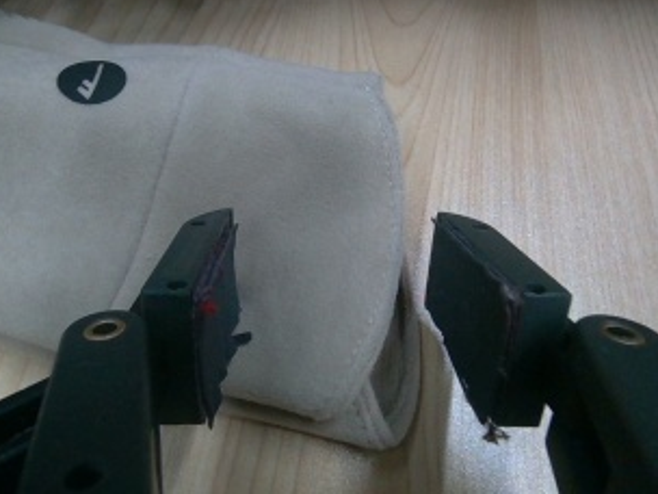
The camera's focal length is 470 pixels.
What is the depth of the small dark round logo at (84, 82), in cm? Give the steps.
True span ≈ 1.8 cm
Edge pixels: (57, 82), (124, 82)
Span in the image = 124 − 57 = 67 px
Depth = focal length × true span ÷ span in the image = 470 × 1.8 ÷ 67 = 12.6 cm
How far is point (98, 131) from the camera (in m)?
0.116
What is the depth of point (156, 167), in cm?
11.2
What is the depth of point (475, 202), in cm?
12.8
